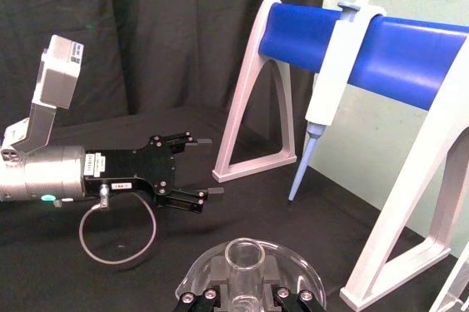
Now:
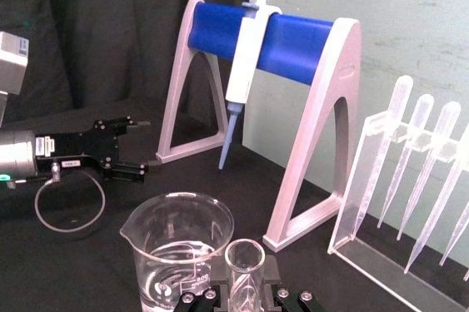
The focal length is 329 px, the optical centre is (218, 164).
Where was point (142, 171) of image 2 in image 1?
[200, 200]
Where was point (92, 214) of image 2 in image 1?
[141, 243]
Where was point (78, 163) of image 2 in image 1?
[129, 186]
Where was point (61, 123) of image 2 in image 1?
[114, 132]
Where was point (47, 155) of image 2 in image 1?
[97, 175]
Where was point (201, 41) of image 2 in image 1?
[275, 47]
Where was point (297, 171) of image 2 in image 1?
[398, 218]
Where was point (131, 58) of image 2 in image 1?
[190, 63]
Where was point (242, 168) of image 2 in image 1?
[310, 195]
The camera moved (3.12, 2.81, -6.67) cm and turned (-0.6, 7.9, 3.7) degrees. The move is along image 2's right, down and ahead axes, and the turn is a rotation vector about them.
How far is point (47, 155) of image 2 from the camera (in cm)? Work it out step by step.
Same point in image 1: (97, 175)
Lens distortion: small
With the camera's turn undone = (97, 175) rotated by (0.6, -7.9, -3.7) degrees = (43, 182)
Shift in y = 182 - 155 = 27 px
Pixels from centre = 182 - 164 = 18 px
Depth = (focal length * move down - pixels from centre * move ahead) / shift = (329 * 2.81 - 18 * (-6.67)) / 27 = (924.49 - (-120.06)) / 27 = 1044.55 / 27 = 38.7 cm
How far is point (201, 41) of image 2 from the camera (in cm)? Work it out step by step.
Same point in image 1: (275, 47)
Lens distortion: small
With the camera's turn undone = (275, 47) rotated by (0.6, -7.9, -3.7) degrees = (222, 43)
Shift in x = 222 - 201 = 21 px
Pixels from centre = 222 - 218 = 4 px
Depth = (focal length * move right - pixels from centre * move ahead) / shift = (329 * 3.12 - 4 * (-6.67)) / 21 = (1026.48 - (-26.68)) / 21 = 1053.16 / 21 = 50.2 cm
